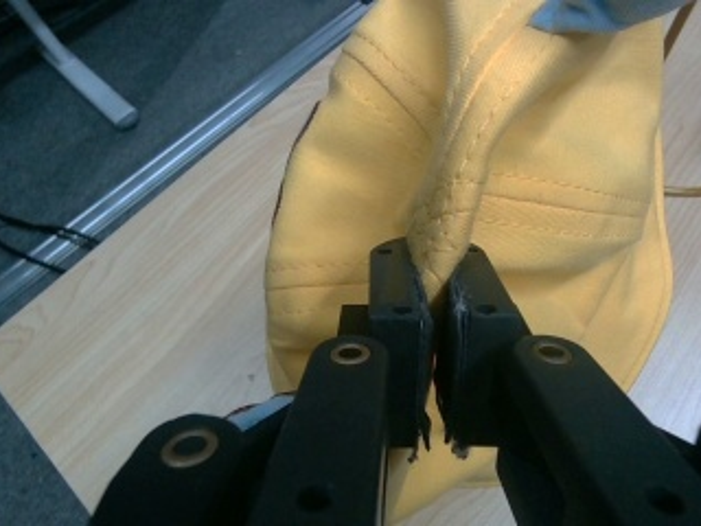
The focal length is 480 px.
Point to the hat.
(507, 165)
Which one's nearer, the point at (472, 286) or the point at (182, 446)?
the point at (182, 446)
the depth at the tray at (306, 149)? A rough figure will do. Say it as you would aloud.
can't see any tray
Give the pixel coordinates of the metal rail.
(165, 154)
